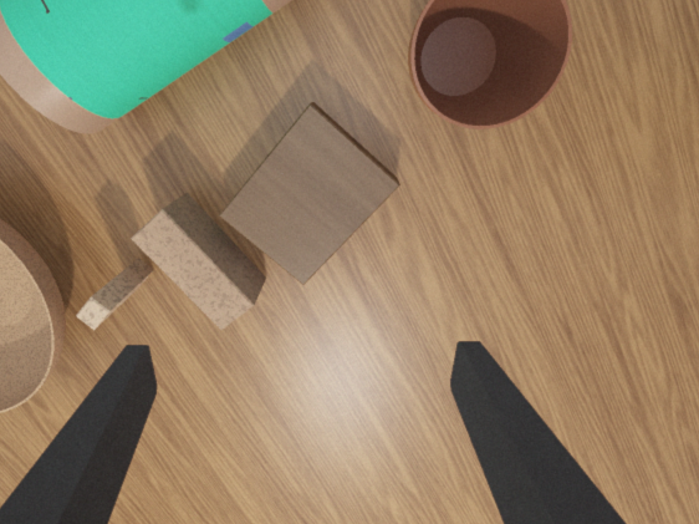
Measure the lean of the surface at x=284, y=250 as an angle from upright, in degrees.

about 90°

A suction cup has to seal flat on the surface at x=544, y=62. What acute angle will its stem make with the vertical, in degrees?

about 85°

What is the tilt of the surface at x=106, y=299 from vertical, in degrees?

about 1°

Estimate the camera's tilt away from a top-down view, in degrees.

about 22°

